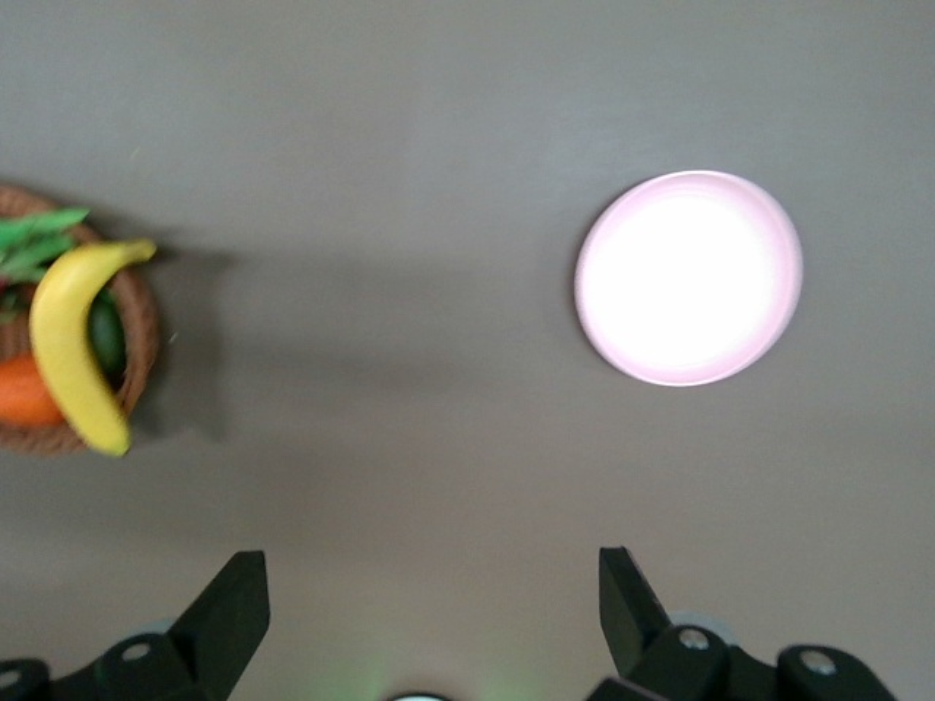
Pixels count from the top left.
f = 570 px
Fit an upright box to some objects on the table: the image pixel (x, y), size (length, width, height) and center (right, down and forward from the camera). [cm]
- pink plate: [688, 278], [19.7, 19.1, 2.1], [20.1, -6.3, 52.3] cm

